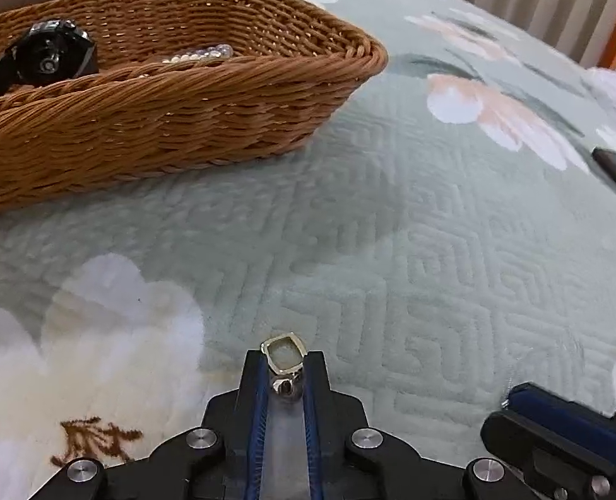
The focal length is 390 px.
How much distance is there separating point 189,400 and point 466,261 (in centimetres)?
13.2

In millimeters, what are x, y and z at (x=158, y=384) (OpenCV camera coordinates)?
(-46, 42, 109)

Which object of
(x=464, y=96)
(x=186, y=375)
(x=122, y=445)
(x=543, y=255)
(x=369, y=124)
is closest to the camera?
(x=122, y=445)

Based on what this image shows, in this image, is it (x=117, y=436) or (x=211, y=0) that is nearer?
(x=117, y=436)

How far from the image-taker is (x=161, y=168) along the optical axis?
16.7 centimetres

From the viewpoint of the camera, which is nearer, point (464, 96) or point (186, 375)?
point (186, 375)

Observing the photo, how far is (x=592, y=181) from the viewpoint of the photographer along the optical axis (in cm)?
27.5

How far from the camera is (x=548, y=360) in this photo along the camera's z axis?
0.142 meters

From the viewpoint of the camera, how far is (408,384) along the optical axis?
0.125 metres

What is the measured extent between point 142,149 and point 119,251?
45 mm

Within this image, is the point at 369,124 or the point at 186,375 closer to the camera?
the point at 186,375

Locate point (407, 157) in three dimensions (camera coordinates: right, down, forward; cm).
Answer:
(5.9, -5.4, 22.0)

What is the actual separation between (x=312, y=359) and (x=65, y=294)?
3.63 inches

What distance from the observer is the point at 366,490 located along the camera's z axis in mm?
68

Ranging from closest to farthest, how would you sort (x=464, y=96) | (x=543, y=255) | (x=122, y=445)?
1. (x=122, y=445)
2. (x=543, y=255)
3. (x=464, y=96)

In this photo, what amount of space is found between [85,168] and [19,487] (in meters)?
0.126

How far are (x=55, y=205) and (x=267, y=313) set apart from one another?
0.357 ft

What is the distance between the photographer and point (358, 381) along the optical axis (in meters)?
0.123

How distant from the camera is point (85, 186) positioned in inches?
5.99

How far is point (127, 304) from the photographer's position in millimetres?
126

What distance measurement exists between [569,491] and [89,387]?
152 millimetres

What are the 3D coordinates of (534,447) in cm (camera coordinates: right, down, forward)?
(7.4, 6.3, 9.9)

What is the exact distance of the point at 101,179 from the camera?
0.154 metres
